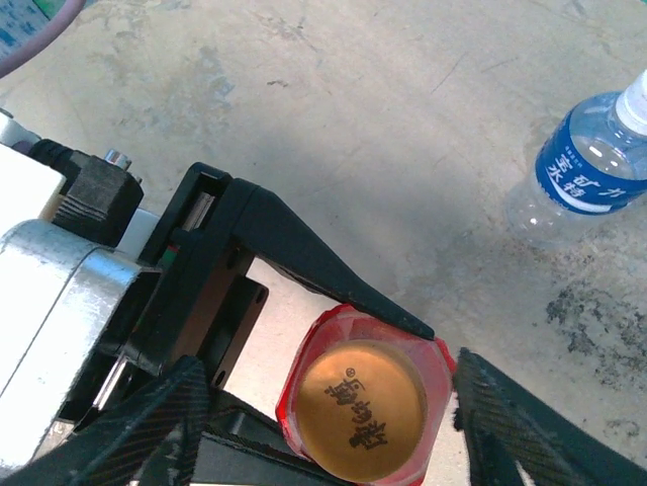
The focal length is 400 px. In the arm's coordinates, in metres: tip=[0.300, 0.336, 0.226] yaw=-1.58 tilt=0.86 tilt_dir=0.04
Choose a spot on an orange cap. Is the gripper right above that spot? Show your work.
Orange cap: at (363, 410)
Going straight down, the gripper lands at: (329, 375)
Error right in the picture ≈ 0.007 m
Error up in the picture ≈ -0.008 m
Picture right, in the arm's axes = (cos(yaw), sin(yaw)) = (cos(-1.58), sin(-1.58)) = (-0.009, -1.000)
Picture up, in the arm's axes = (-sin(yaw), cos(yaw)) = (1.000, -0.009)
Move = error right × picture right + error up × picture up = 0.007 × (-0.009, -1.000) + (-0.008) × (1.000, -0.009) = (-0.008, -0.007) m
Goal = tip + move = (0.300, 0.336) + (-0.008, -0.007) = (0.292, 0.329) m
Distance to move = √((-0.008)² + (-0.007)²) = 0.011 m
Lined up (within 0.02 m)? 0.011 < 0.02, so yes
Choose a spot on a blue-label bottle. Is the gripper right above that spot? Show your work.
Blue-label bottle: at (591, 163)
Going straight down, the gripper lands at: (329, 375)
Error right in the picture ≈ 0.142 m
Error up in the picture ≈ 0.115 m
Picture right, in the arm's axes = (cos(yaw), sin(yaw)) = (cos(-1.58), sin(-1.58)) = (-0.009, -1.000)
Picture up, in the arm's axes = (-sin(yaw), cos(yaw)) = (1.000, -0.009)
Move = error right × picture right + error up × picture up = 0.142 × (-0.009, -1.000) + 0.115 × (1.000, -0.009) = (0.114, -0.143) m
Goal = tip + move = (0.300, 0.336) + (0.114, -0.143) = (0.414, 0.193) m
Distance to move = √(0.114² + (-0.143)²) = 0.183 m
Lined up (within 0.02 m)? 0.183 ≥ 0.02, so no
